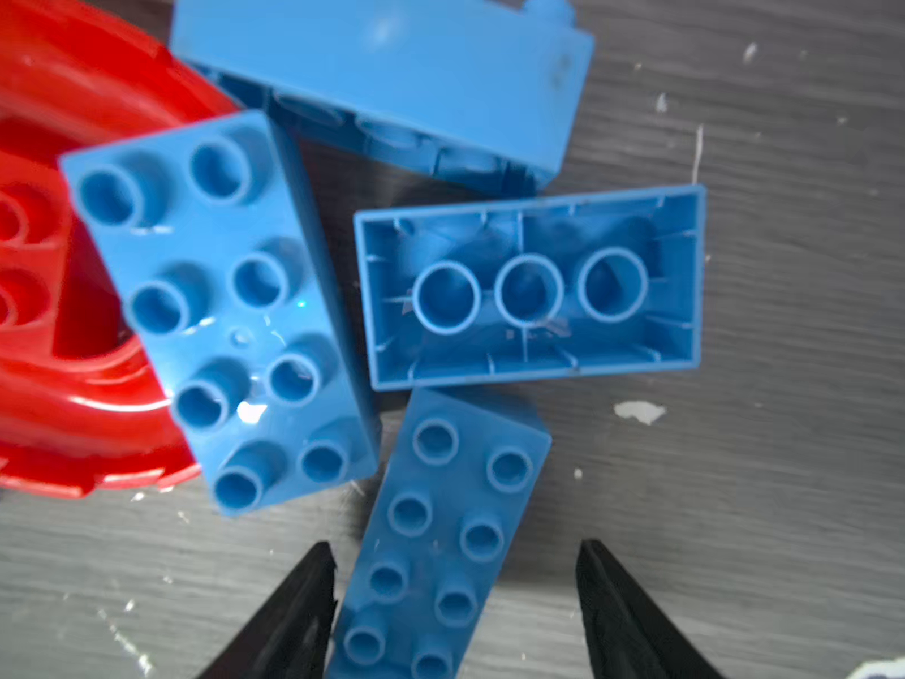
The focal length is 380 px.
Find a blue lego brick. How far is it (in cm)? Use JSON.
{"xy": [439, 88], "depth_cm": 6.2}
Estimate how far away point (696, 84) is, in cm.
8.6
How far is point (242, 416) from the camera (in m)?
0.068
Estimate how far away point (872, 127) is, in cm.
8.7
